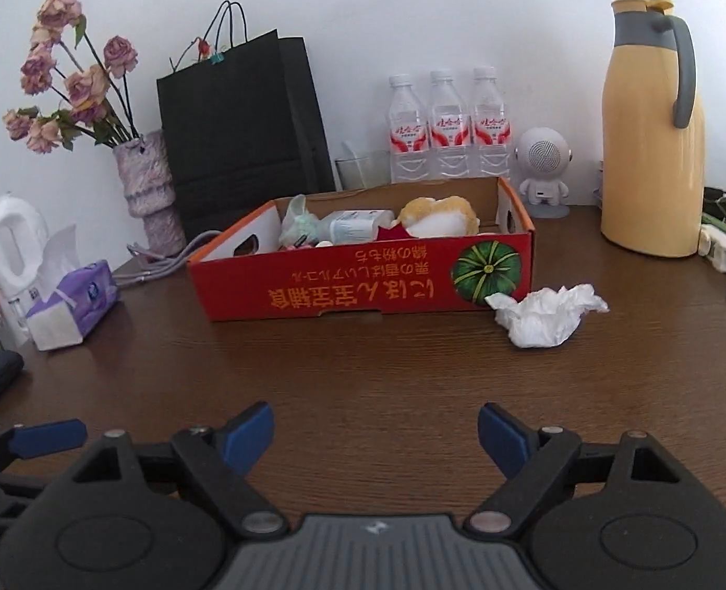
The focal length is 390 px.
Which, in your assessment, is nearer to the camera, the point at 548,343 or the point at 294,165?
the point at 548,343

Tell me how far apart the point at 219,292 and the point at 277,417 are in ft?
0.56

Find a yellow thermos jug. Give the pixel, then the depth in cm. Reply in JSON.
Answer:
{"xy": [651, 149], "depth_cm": 31.5}

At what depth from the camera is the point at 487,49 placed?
0.48m

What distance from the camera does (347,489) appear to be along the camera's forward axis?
0.19 m

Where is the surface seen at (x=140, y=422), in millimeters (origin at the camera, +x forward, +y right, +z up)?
(266, -183, -100)

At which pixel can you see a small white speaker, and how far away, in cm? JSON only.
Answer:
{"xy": [543, 170], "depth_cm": 49.4}

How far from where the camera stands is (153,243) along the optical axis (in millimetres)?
669

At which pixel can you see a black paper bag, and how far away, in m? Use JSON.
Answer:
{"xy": [242, 134], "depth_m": 0.528}

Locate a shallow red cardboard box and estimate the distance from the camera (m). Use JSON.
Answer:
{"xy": [357, 285], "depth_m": 0.336}

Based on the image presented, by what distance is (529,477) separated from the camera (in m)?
0.07

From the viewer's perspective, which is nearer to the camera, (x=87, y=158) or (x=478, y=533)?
(x=478, y=533)

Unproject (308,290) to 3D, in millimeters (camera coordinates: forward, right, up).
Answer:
(348, -49, 4)

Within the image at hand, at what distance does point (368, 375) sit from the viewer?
27.7cm

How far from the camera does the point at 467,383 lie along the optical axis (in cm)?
25.0

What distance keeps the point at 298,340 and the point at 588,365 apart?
0.24 meters

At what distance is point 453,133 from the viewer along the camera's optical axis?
515mm

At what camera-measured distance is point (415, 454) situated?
0.674ft

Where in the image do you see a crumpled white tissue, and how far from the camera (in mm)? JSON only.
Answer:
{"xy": [547, 316], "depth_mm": 255}

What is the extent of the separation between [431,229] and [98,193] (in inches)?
32.76

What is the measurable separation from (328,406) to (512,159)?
0.46 m

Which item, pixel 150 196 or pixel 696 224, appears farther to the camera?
pixel 150 196
